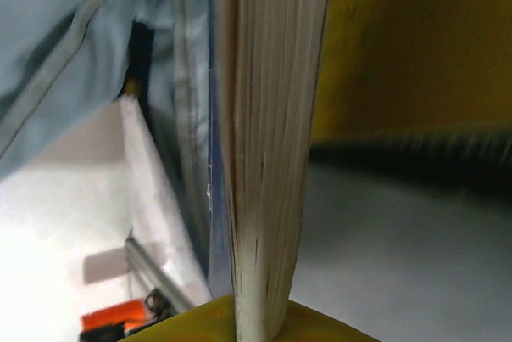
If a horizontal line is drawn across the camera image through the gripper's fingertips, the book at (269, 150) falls above it.
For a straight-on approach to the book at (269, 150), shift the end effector 0.3 centimetres to the right and 5.3 centimetres up.
